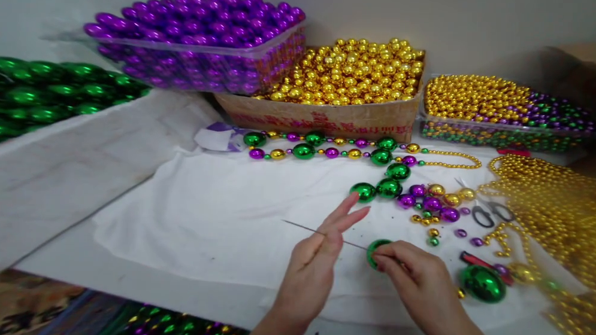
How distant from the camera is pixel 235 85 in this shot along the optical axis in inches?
18.21

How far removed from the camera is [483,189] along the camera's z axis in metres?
0.328

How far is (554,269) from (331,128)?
0.552m

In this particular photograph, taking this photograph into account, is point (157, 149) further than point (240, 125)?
No

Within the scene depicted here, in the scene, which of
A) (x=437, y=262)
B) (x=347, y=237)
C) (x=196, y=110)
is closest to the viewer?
(x=437, y=262)

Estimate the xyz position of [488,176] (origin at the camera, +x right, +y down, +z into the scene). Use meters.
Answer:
(0.450, 0.037, 0.353)

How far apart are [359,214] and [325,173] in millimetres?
286

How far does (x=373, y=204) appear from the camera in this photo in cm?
40.1

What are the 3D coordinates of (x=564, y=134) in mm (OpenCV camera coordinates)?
(600, -93, 265)

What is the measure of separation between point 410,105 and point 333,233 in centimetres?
35.8

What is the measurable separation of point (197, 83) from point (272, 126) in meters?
0.203

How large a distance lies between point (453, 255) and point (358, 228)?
0.179 meters

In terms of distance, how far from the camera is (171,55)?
1.387 feet

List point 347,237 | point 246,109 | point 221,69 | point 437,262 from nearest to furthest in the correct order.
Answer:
point 437,262 < point 347,237 < point 221,69 < point 246,109

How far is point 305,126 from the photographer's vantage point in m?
0.544

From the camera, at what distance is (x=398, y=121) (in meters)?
0.402

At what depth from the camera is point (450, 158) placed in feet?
1.338

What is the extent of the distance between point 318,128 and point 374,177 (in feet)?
0.782

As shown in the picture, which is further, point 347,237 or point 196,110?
point 196,110

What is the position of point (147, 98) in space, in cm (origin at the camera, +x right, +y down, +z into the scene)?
(-31.8, -21.3, 54.9)

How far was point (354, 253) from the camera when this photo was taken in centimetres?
35.2

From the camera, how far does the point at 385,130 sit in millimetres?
443

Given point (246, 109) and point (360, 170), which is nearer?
point (360, 170)
